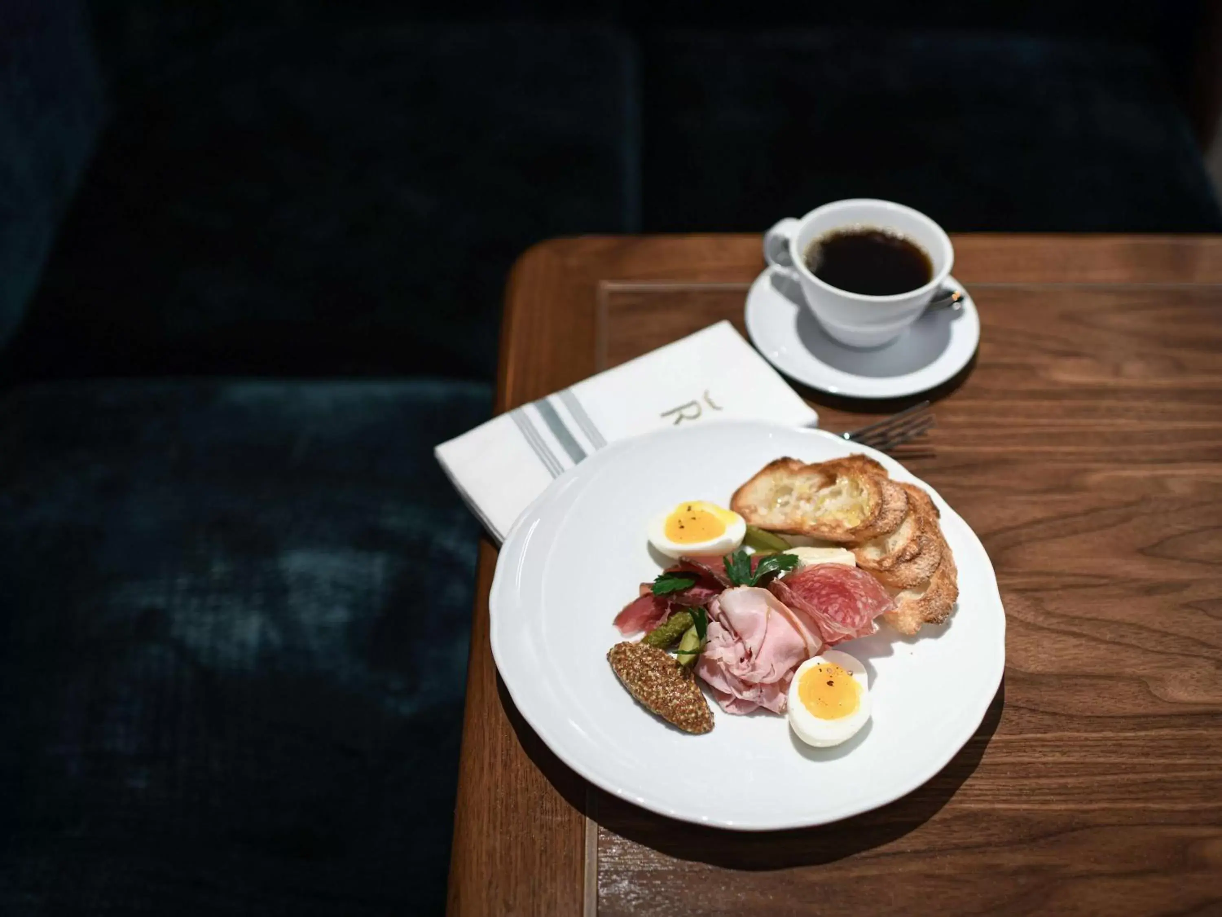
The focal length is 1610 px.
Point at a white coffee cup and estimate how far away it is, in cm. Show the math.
Pixel: (859, 306)
Edges: (764, 245), (947, 291)
Apparent size = √((947 - 764)² + (291 - 245)²) = 189 px
Real size ≈ 11.9 cm
Depth = focal length × real size / apparent size = 1610 × 11.9 / 189 = 101.4 cm
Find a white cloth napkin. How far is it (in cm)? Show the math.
Pixel: (614, 417)
Edges: (452, 476), (768, 366)
Apparent size = √((768 - 452)² + (476 - 366)²) = 335 px
Real size ≈ 20.5 cm
Depth = focal length × real size / apparent size = 1610 × 20.5 / 335 = 98.5 cm
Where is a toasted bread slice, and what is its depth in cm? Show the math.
Pixel: (823, 499)
Edges: (733, 497), (907, 500)
Apparent size = √((907 - 733)² + (500 - 497)²) = 174 px
Real size ≈ 9.8 cm
Depth = focal length × real size / apparent size = 1610 × 9.8 / 174 = 90.7 cm
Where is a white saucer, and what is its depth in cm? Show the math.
Pixel: (852, 363)
Edges: (747, 329), (969, 358)
Apparent size = √((969 - 747)² + (358 - 329)²) = 224 px
Real size ≈ 14.4 cm
Depth = focal length × real size / apparent size = 1610 × 14.4 / 224 = 103.5 cm
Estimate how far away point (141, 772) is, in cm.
104.8
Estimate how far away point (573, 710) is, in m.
0.84
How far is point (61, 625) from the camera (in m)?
1.11
